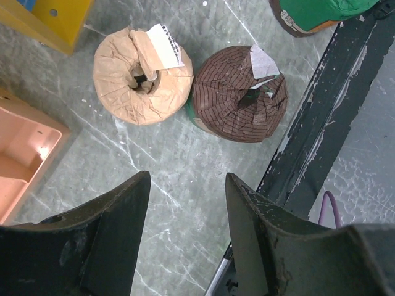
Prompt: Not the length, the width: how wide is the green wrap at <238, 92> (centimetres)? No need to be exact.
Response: 12 centimetres

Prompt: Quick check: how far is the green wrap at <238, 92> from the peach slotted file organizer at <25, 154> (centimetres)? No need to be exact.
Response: 32 centimetres

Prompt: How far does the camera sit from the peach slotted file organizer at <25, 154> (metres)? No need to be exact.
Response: 0.35 metres

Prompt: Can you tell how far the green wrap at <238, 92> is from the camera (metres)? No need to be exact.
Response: 0.28 metres

